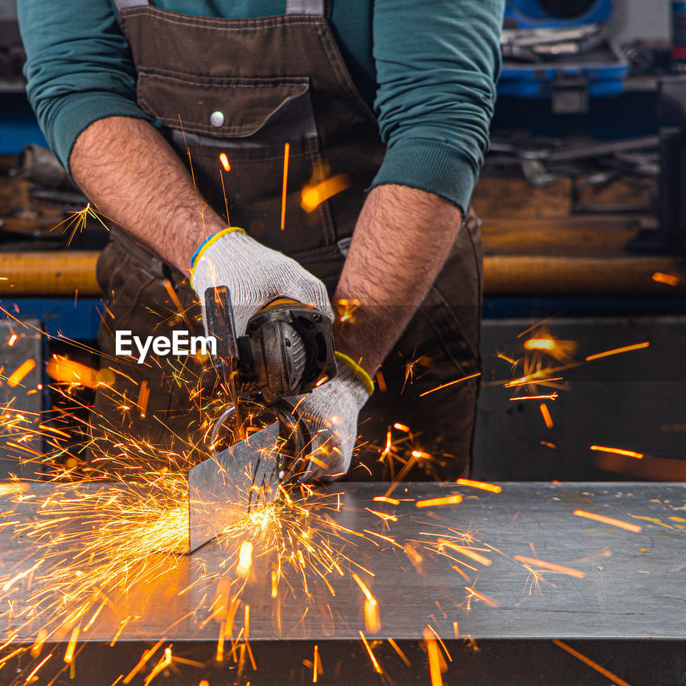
Which object, the shirt cuff at <429, 169> or the metal sheet being cut at <231, 484>, has more distance to the camera? -> I think the shirt cuff.
Which object, point <548, 406> or the white knit work glove at <252, 276>, has more distance to the camera? -> I think point <548, 406>.
Which object, point <355, 186> or point <642, 356>, has more distance to the camera? -> I think point <642, 356>.
If you stretched a string from the metal sheet being cut at <231, 484> straight to the white knit work glove at <252, 276>, how long would it be? (in metres) -> Somewhere around 0.20 m.
